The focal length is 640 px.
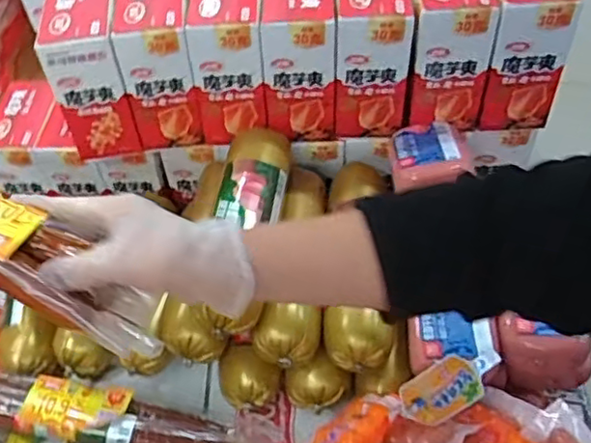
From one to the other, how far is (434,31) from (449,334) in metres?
0.251

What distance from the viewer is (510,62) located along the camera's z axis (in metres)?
0.563

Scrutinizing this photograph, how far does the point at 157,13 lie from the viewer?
558 millimetres

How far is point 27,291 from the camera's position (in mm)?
425

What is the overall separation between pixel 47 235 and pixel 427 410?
0.996 ft

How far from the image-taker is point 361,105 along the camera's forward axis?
23.85 inches

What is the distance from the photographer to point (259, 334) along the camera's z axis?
0.538 m

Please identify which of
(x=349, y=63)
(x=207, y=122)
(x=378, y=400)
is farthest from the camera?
(x=207, y=122)

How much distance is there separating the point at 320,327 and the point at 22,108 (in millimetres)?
423

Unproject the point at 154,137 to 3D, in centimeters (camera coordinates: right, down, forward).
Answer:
(-14.3, -8.5, 63.8)

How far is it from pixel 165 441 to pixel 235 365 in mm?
87

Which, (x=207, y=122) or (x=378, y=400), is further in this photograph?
(x=207, y=122)

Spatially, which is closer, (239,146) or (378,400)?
(378,400)

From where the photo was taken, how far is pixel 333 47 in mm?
557

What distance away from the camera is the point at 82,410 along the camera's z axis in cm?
55.4

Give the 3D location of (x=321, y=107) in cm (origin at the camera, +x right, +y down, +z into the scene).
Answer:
(2.4, -10.9, 61.1)

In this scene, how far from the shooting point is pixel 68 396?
56.1cm

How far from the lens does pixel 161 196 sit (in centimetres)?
71.3

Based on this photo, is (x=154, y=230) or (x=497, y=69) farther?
(x=497, y=69)

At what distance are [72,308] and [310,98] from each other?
0.296m

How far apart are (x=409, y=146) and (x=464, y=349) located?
0.187 meters

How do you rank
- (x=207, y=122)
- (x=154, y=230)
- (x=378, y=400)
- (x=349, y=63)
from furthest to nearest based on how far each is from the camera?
(x=207, y=122) > (x=349, y=63) > (x=378, y=400) > (x=154, y=230)

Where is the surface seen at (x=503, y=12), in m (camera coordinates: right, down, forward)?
(0.168, -0.170, 0.525)
